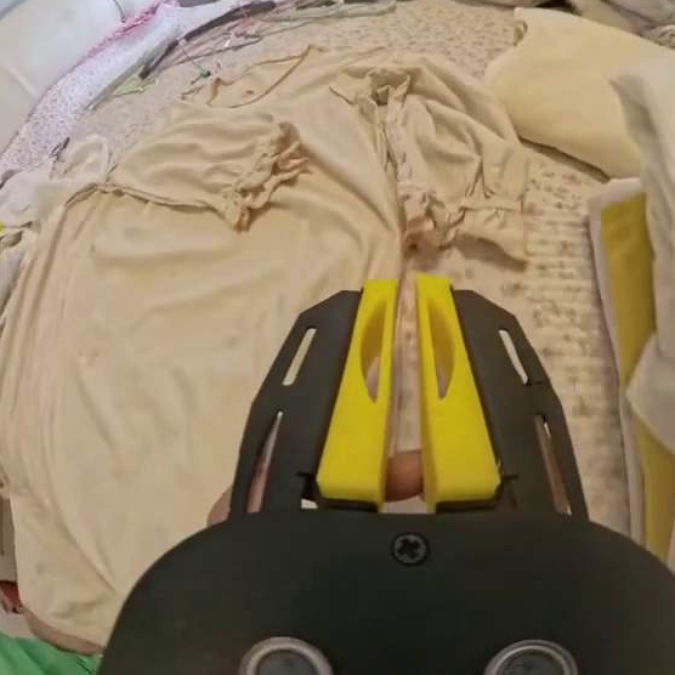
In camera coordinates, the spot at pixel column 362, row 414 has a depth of 8 cm.
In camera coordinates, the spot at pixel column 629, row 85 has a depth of 10 cm.
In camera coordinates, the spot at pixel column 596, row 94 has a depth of 19 cm.
